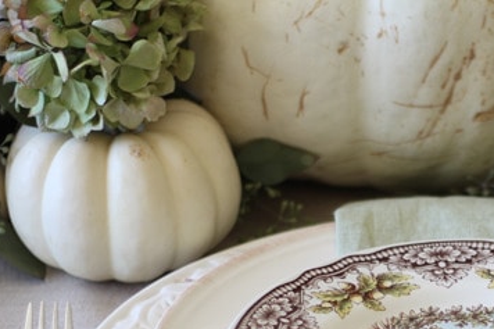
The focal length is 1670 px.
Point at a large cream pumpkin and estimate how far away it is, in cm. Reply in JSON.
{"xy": [125, 195], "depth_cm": 87.6}
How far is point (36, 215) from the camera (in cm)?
89.1
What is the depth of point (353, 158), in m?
0.998
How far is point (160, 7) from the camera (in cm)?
90.2
